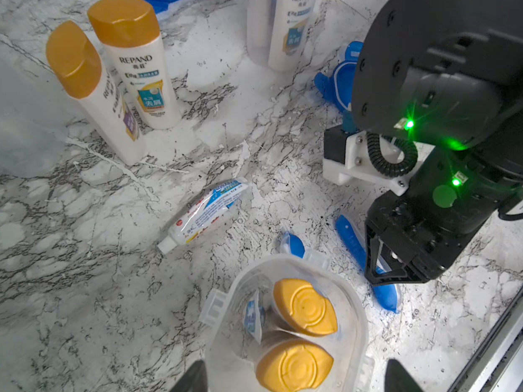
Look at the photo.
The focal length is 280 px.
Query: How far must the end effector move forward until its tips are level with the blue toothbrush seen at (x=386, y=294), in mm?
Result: About 150 mm.
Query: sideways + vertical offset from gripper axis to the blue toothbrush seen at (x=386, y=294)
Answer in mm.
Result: Right by 94 mm, down by 102 mm.
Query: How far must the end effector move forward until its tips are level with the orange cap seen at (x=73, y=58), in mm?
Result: About 131 mm.
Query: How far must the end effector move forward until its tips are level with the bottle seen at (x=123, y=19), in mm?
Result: About 158 mm.
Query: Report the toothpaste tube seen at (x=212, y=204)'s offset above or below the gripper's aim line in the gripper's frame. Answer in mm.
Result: Down by 26 mm.
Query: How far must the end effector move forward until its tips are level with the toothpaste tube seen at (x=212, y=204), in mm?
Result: About 180 mm.
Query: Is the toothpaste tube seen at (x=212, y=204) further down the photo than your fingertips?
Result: No.
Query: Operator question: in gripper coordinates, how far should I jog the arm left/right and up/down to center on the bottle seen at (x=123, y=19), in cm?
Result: Left by 11.0 cm, up by 11.1 cm.
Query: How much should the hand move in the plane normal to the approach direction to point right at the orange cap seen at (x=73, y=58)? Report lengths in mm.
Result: Left by 132 mm, up by 90 mm.
